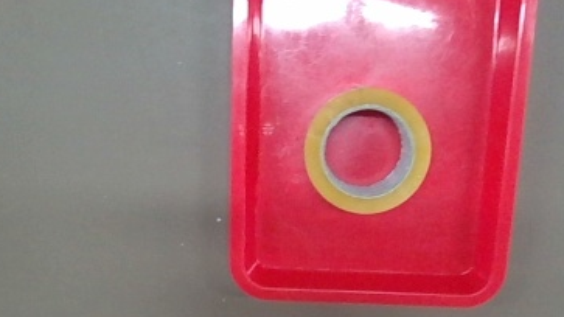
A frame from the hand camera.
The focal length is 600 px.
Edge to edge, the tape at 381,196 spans 0.113 m.
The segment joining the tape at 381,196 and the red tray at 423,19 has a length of 0.168 m.
